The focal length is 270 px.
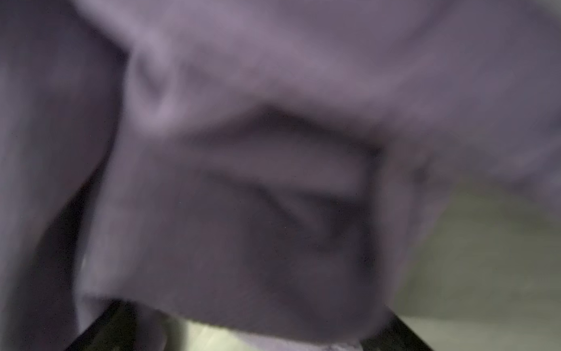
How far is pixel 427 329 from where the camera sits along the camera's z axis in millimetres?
109

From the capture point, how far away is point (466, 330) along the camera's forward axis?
10.9cm

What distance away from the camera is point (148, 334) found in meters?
0.09

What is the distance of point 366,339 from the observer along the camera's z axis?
98 mm

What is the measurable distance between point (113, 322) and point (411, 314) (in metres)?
0.10

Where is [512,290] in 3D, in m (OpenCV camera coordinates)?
(0.080, 0.037, 0.107)

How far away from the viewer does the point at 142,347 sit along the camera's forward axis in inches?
3.28

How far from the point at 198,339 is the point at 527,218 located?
0.408ft

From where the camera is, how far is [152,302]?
0.261 ft

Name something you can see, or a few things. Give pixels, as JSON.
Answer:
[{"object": "purple garment", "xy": [256, 79]}]

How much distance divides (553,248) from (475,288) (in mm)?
27

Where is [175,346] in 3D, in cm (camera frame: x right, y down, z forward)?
(-4.2, 6.3, 10.8)

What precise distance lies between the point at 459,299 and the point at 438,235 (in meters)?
0.02

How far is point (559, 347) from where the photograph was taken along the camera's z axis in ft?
0.36

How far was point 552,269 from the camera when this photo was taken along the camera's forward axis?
0.347 feet
